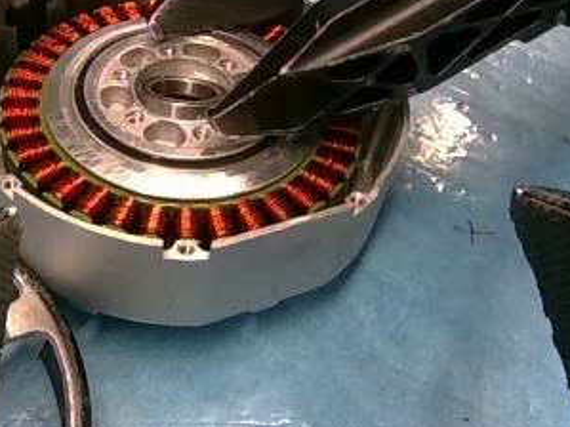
Calculate the distance from the round metal motor housing near (185, 159) to pixel (199, 56). Roughly is fine.
Answer:
Estimated: 34 millimetres.
closer to camera: pixel (178, 254) or pixel (199, 56)?
Answer:
The closer one is pixel (178, 254).
What's the distance from my viewpoint to pixel (285, 262)? Roughly is fine.
Answer:
I'd say 137 millimetres.
Can you tell how far the round metal motor housing near (185, 159) is from the camera? Roughly is fine.
Answer:
Its depth is about 146 millimetres.
